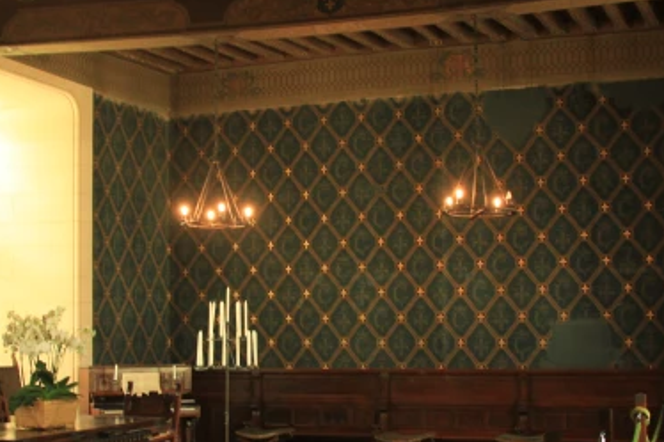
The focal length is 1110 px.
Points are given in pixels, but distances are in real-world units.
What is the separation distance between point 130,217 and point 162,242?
2.74 feet

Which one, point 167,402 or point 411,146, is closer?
point 167,402

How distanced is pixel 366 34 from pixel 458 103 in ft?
4.57

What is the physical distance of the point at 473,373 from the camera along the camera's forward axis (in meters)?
12.6

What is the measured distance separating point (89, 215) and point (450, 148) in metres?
4.29

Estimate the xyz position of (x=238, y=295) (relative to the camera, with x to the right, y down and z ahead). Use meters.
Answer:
(-1.18, 0.95, 14.07)

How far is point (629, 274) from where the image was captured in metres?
12.5

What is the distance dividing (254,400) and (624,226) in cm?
475

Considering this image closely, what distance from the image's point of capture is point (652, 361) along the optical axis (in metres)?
12.3

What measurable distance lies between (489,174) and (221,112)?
11.9 ft

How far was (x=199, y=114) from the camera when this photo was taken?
1452 cm

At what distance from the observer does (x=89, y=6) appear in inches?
421

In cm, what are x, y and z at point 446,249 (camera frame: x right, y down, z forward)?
(136, 34, 1322)

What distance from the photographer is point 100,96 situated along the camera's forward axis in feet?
43.2

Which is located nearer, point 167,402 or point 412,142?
point 167,402

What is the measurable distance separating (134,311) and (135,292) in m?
0.25

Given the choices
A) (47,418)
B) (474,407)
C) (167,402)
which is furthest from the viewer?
(474,407)

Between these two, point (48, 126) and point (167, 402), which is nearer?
point (167, 402)

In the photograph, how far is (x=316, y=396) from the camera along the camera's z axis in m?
13.1

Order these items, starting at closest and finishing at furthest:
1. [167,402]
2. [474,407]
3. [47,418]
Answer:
[47,418], [167,402], [474,407]

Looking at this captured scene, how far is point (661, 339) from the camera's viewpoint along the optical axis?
12.3 metres

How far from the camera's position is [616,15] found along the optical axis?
11.9 meters

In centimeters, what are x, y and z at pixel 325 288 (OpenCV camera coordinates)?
(-8, 83, 1369)
